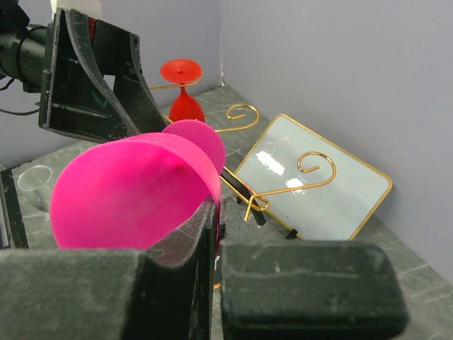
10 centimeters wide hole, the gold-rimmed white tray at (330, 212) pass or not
no
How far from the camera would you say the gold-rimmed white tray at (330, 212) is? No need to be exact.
about 59 centimeters
